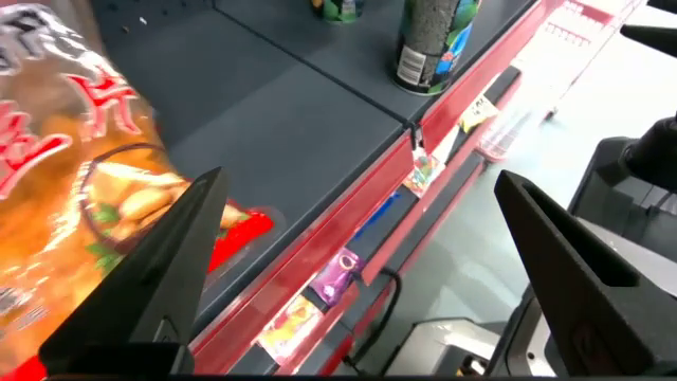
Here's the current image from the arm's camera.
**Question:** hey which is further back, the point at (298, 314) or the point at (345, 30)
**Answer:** The point at (298, 314)

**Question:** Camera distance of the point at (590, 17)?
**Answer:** 100.3 cm

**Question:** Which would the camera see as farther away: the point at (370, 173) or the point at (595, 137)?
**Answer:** The point at (595, 137)

